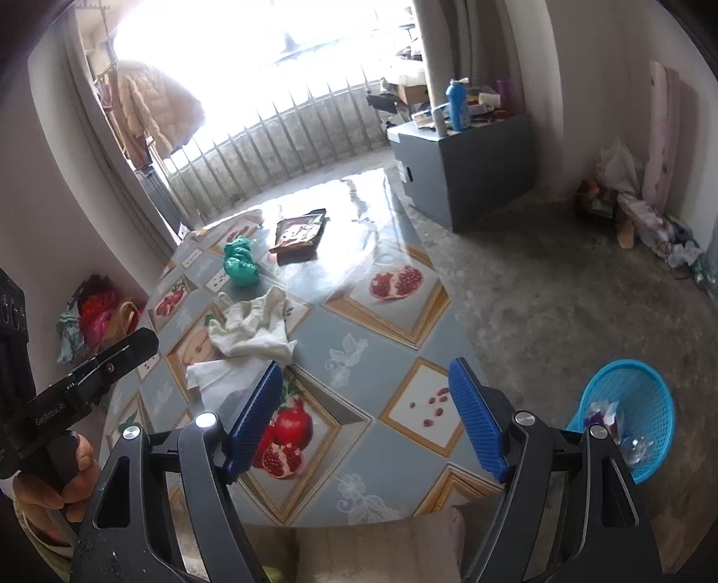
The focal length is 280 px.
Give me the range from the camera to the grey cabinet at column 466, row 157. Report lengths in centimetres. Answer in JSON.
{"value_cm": 82.1}
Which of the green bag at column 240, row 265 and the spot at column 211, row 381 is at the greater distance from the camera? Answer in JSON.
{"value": "green bag"}
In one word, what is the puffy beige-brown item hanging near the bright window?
Jacket
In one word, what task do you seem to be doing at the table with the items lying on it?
Tidying
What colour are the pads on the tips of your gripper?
The pads on your gripper tips are blue.
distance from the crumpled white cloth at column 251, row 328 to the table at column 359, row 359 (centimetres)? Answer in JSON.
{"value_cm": 14.3}
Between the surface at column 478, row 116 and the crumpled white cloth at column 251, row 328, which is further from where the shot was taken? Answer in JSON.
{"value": "surface at column 478, row 116"}
